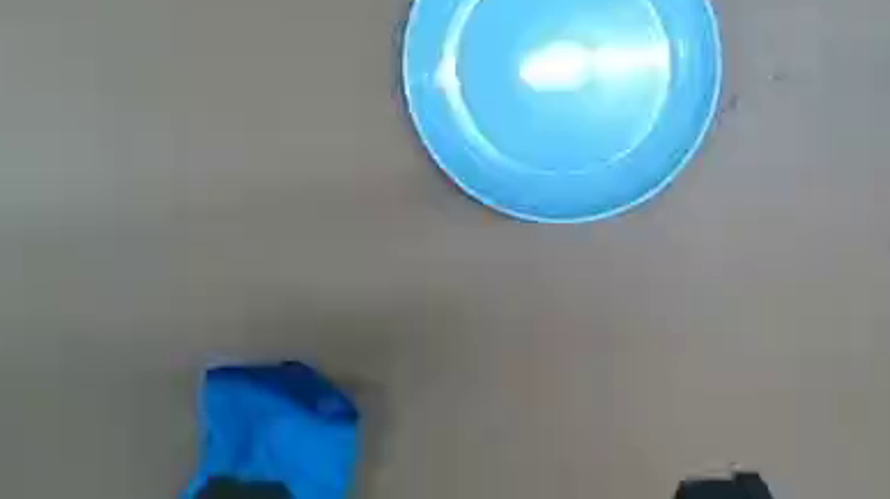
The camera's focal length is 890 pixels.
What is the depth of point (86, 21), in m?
0.57
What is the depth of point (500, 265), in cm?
59.1
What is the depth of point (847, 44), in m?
0.58
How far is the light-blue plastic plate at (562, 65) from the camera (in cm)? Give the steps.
True span ≈ 19.7 cm
Opposite edges: (403, 63), (718, 63)
Apparent span = 718 − 403 = 315 px
Distance = focal length × true span / apparent span = 890 × 19.7 / 315 = 55.7 cm
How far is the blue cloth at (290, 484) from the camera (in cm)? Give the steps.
True span ≈ 9.7 cm
Opposite edges: (198, 465), (349, 496)
Apparent span = √((349 − 198)² + (496 − 465)²) = 154 px
Distance = focal length × true span / apparent span = 890 × 9.7 / 154 = 56.1 cm
